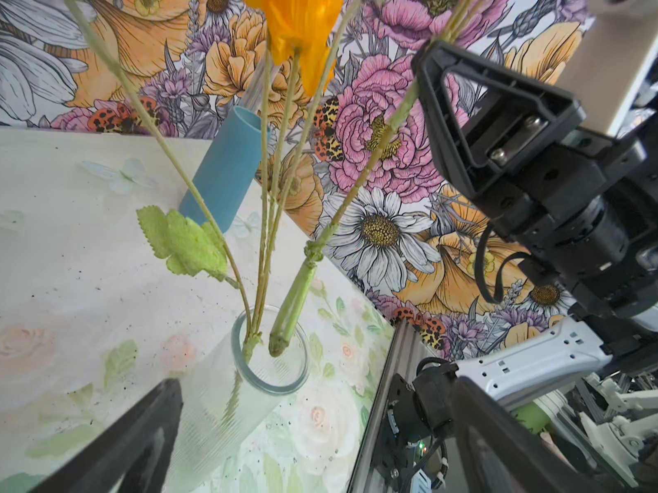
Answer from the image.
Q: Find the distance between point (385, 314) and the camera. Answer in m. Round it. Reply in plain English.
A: Roughly 0.83 meters.
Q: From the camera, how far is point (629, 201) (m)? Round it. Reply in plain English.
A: It's about 0.19 meters away.
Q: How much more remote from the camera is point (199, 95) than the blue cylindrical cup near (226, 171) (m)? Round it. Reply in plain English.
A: 0.22 meters farther.
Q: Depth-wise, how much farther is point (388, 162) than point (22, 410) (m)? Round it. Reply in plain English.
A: I'd say 0.48 meters.
